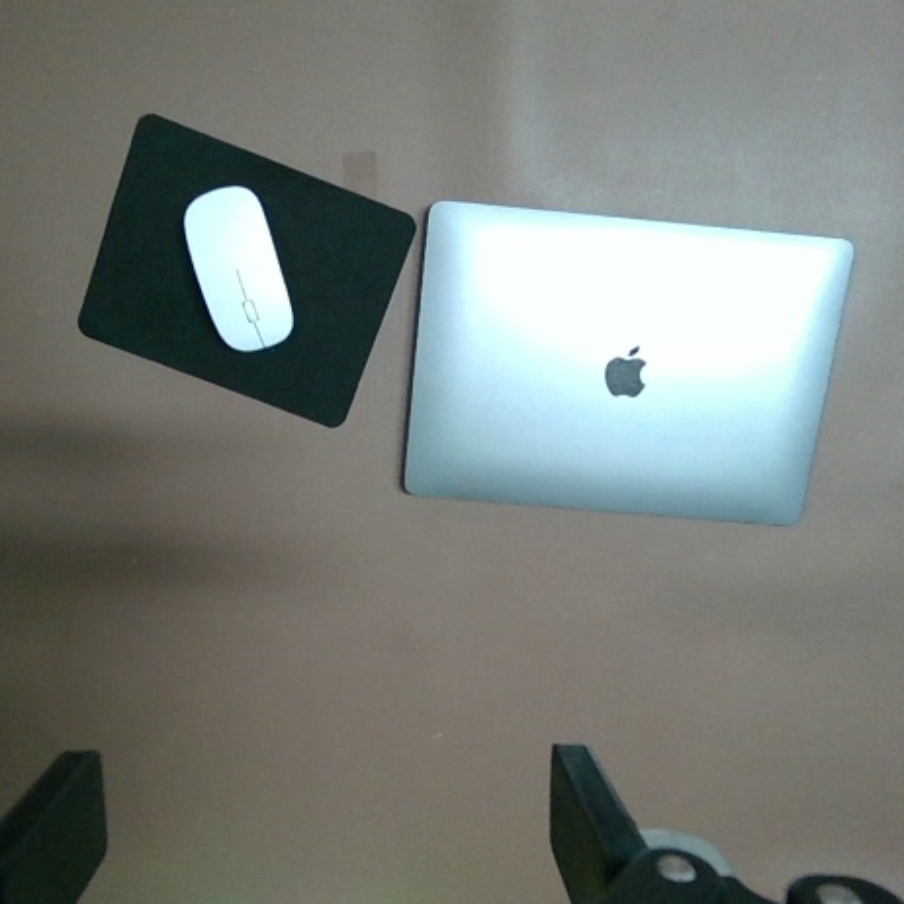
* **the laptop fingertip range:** 445 mm
